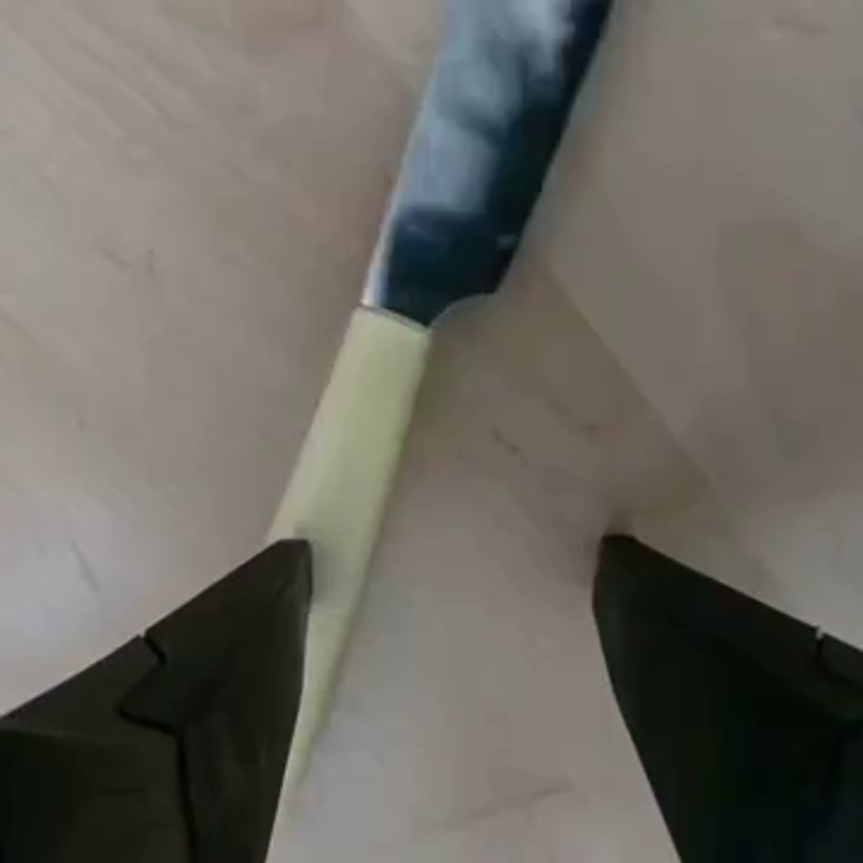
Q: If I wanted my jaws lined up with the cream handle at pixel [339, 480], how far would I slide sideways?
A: 0.015 metres to the left.
